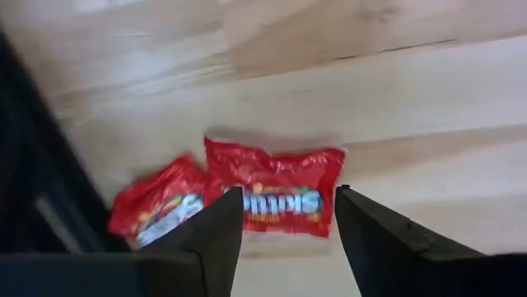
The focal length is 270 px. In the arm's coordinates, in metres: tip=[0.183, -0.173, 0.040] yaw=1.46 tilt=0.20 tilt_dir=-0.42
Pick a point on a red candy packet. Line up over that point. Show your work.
Red candy packet: pixel (288, 181)
Spot straight below the gripper: (289, 141)
Error right in the picture: about 0.000 m
Error up in the picture: about -0.020 m
Picture right, in the arm's axes = (cos(yaw), sin(yaw)) = (cos(1.46), sin(1.46)) = (0.111, 0.994)
Picture up, in the arm's axes = (-sin(yaw), cos(yaw)) = (-0.994, 0.111)
Move = error right * picture right + error up * picture up = 0.000 * (0.111, 0.994) + (-0.020) * (-0.994, 0.111) = (0.020, -0.002) m
Target = tip + move = (0.183, -0.173) + (0.020, -0.002) = (0.203, -0.175) m
Distance to move = sqrt(0.020^2 + (-0.002)^2) = 0.02010 m
Lined up already (within 0.02 m)? 0.02010 >= 0.02, so no
